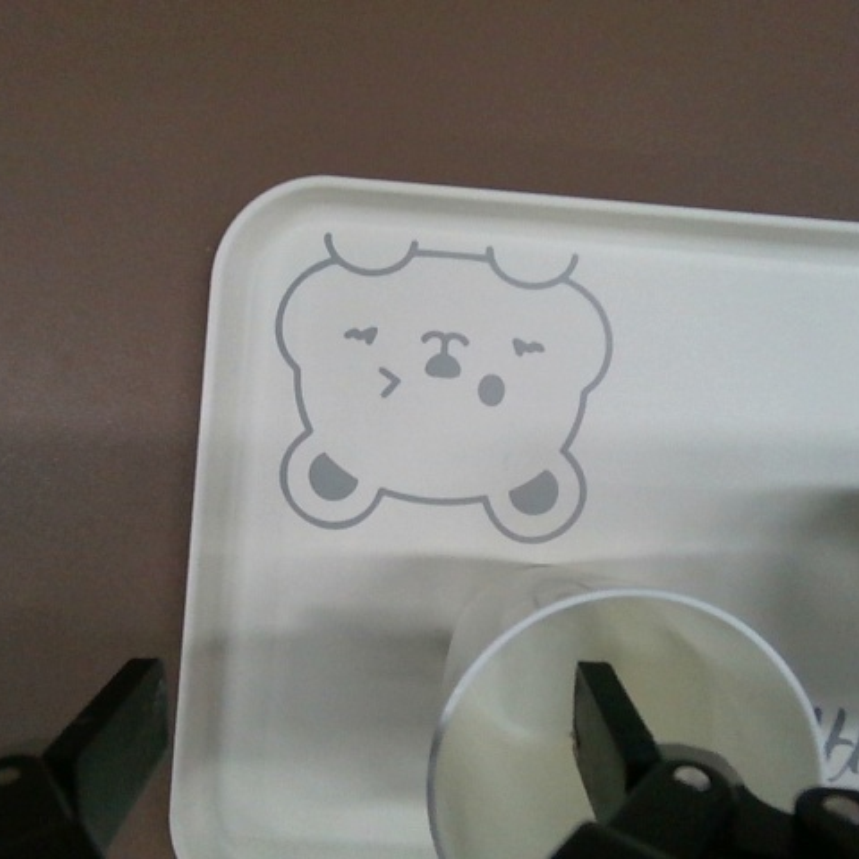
The side of the image the cream bear tray at pixel <469, 385> must move toward to reach the cup is the right.
best vertical move in the frame to get closer to the cream bear tray at pixel <469, 385>: up
